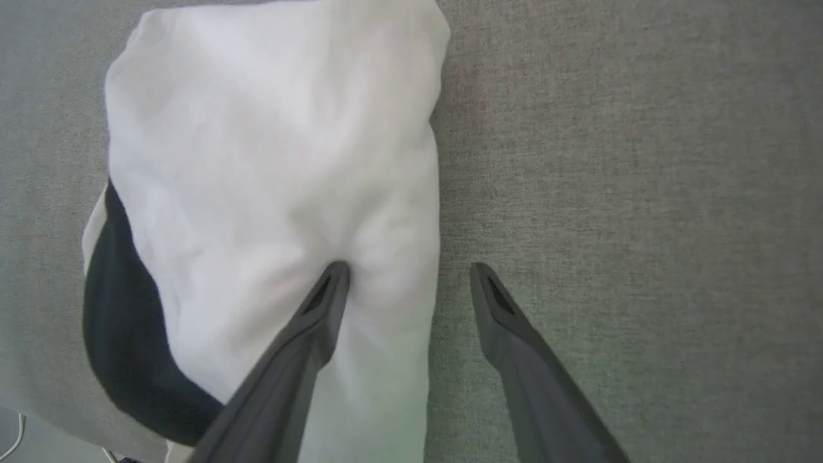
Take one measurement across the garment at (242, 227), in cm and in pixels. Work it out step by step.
Real span ~ 12.2 cm
Opposite edges: (129, 225), (438, 232)
Apparent span = sqrt((438 - 129)**2 + (232 - 225)**2) = 309 px
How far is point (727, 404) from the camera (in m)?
0.106
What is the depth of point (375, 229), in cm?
10.6
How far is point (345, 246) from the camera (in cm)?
10.7
